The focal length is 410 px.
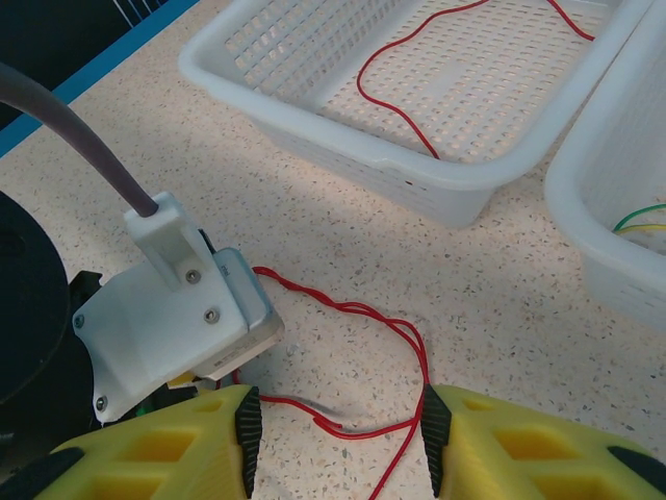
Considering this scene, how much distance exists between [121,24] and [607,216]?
2.146ft

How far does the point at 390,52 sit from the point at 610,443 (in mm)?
405

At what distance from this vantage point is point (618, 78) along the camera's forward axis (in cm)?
19.2

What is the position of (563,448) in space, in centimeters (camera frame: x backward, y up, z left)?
(-6.4, -3.1, -3.6)

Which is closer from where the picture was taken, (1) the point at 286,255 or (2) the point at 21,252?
(2) the point at 21,252

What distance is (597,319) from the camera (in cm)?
23.9

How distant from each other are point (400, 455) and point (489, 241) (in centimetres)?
15.1

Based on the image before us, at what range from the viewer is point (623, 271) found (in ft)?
0.493

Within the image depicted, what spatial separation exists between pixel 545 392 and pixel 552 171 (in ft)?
0.413

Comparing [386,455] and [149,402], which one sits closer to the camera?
[149,402]

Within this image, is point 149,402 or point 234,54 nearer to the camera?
point 149,402

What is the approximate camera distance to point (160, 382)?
14.8cm

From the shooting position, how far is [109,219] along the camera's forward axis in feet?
1.244

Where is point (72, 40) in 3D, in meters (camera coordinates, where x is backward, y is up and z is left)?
(-0.543, 0.288, 0.354)

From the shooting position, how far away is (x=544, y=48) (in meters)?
0.353

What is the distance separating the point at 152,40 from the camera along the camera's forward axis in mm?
540

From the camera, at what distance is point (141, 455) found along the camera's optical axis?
0.070 m
